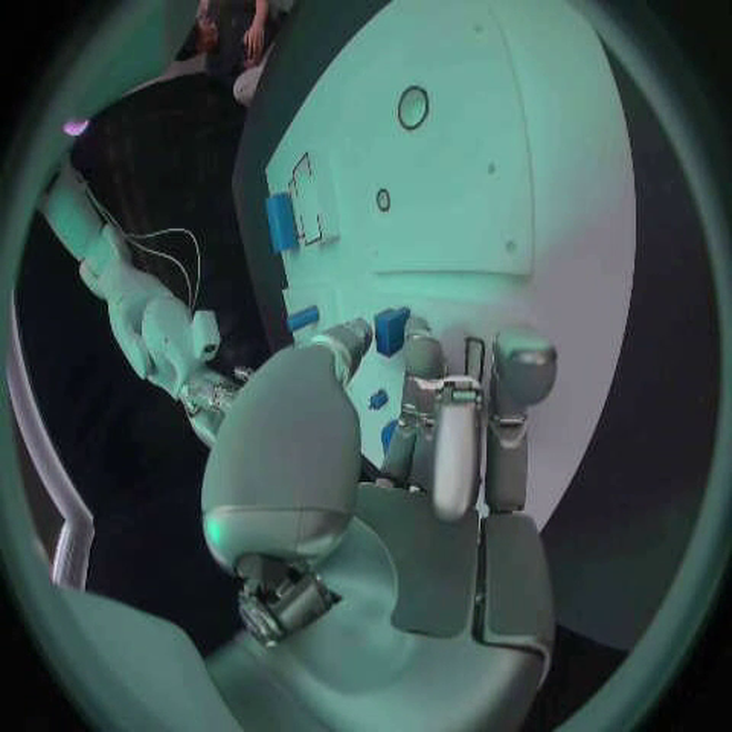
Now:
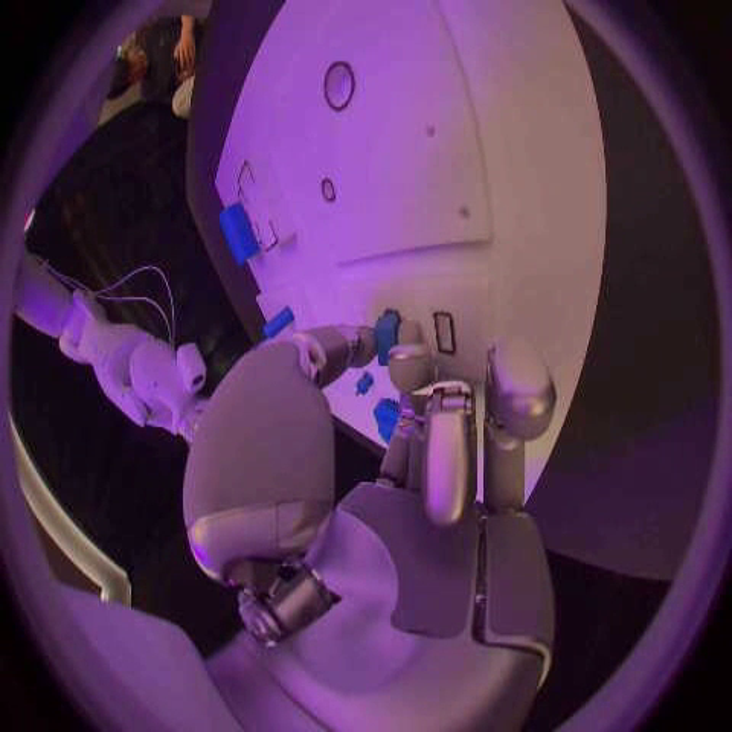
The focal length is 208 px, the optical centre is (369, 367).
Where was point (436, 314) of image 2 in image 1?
[469, 340]
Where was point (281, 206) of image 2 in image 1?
[331, 205]
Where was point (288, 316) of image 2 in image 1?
[314, 315]
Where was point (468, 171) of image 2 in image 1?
[518, 210]
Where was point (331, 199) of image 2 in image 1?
[384, 208]
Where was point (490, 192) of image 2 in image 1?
[534, 234]
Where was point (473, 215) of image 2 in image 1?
[519, 251]
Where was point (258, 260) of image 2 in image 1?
[293, 253]
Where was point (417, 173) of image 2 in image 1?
[472, 202]
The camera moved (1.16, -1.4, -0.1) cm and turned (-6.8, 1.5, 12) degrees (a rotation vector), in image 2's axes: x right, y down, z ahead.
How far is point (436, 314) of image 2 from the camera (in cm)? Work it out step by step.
In image 1: (469, 340)
Lens distortion: too large to triangulate
Depth by eye ≈ 11.5 cm
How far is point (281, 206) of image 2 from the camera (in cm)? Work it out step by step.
In image 1: (331, 205)
Lens distortion: too large to triangulate
Depth by eye ≈ 14.9 cm
